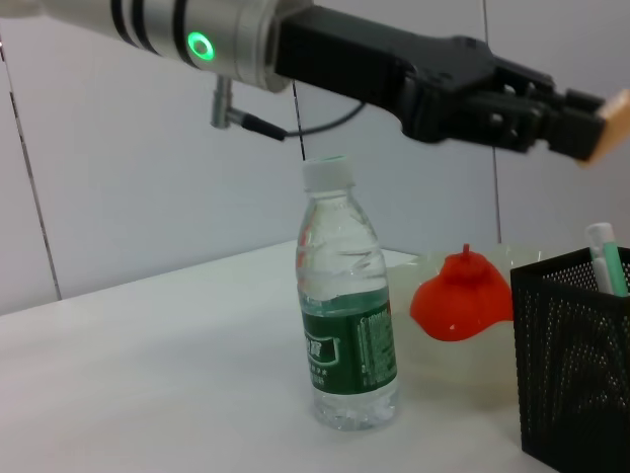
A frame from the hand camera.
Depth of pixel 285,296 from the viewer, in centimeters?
It's roughly 72.9 cm from the lens.

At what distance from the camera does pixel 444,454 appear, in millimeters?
Pixel 444,454 sits about 369 mm away.

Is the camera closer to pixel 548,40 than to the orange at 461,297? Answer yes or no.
No.

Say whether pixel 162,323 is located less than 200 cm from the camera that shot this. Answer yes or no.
Yes.

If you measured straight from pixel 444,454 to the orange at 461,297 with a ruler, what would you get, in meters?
Somewhere around 0.161 m.

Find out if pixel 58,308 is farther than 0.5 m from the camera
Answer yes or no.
Yes.

